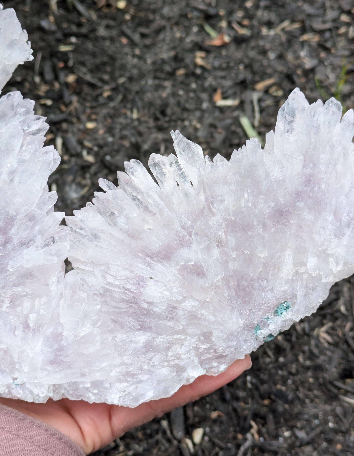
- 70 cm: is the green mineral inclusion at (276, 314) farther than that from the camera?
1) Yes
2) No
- 2)
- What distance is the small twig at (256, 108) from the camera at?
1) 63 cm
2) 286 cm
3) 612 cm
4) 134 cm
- 1)
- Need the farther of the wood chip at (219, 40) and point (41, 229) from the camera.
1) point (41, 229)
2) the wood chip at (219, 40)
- 2)
